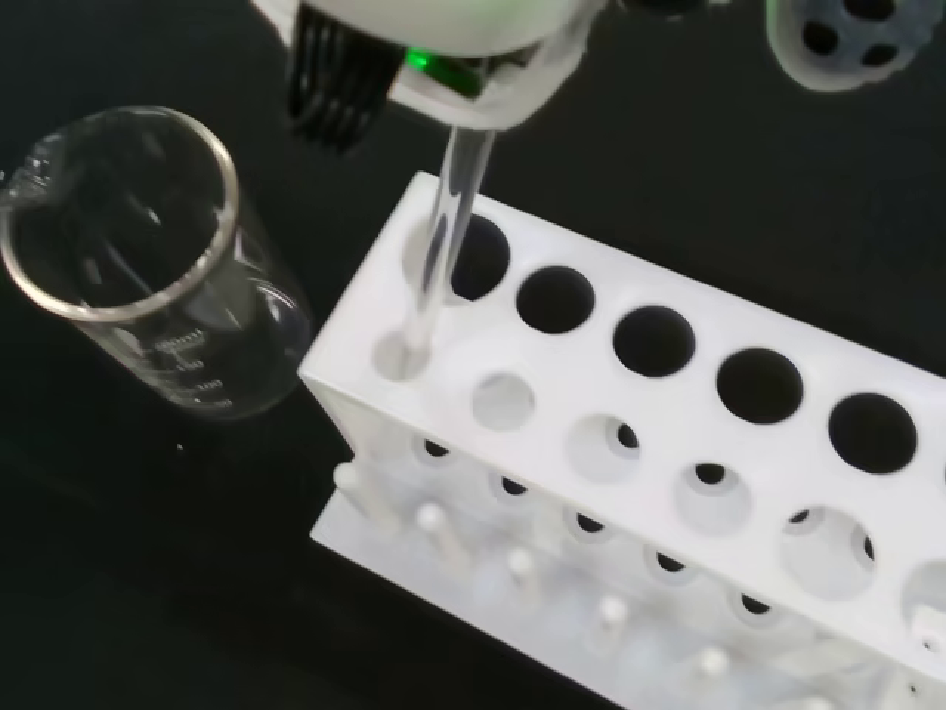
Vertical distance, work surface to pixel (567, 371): 85 mm
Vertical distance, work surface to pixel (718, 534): 81 mm
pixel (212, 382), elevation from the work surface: 38 mm
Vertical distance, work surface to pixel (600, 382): 85 mm
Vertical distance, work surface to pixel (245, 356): 41 mm
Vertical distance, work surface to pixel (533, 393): 83 mm
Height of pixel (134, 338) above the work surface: 79 mm
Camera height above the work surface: 307 mm
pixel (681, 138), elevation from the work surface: 0 mm
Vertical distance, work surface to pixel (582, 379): 85 mm
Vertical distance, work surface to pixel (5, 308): 0 mm
